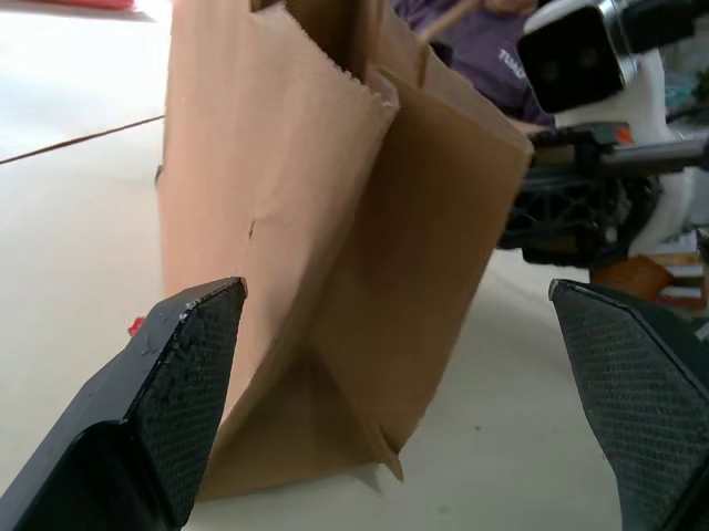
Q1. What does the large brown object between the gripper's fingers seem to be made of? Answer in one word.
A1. Paper

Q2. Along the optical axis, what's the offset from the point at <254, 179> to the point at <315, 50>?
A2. I'd say -29 millimeters.

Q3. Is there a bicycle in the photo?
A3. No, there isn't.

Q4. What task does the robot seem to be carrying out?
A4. It seems to be handling or packing an upright bag on a table.

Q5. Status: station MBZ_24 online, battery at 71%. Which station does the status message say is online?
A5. The station that is online is MBZ_24.

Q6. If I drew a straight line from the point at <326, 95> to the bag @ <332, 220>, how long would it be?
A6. Around 23 millimeters, point to point.

